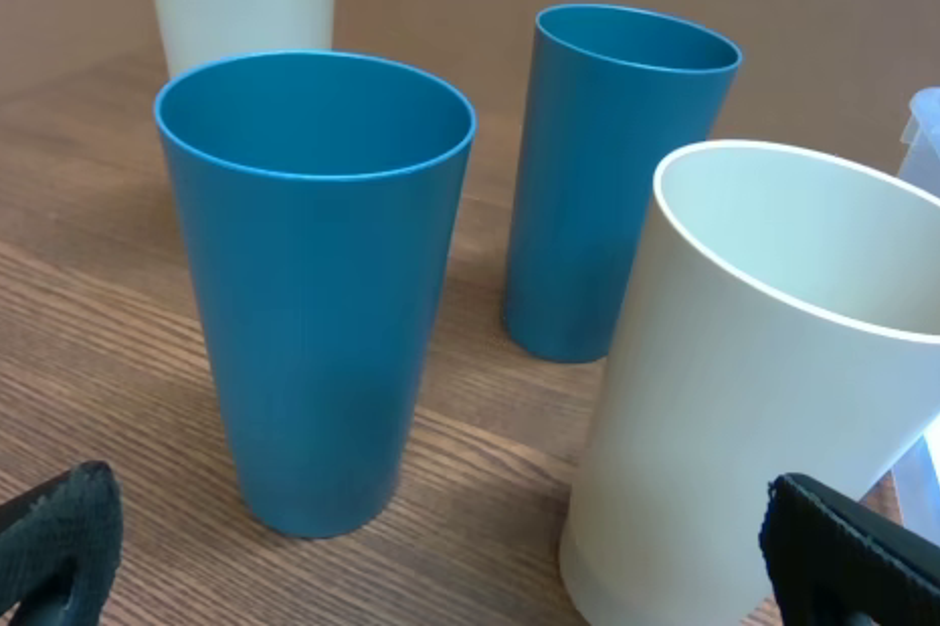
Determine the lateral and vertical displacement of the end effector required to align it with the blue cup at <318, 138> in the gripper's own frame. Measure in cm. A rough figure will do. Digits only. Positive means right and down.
-5, -1

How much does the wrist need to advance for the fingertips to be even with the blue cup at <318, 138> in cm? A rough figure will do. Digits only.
16

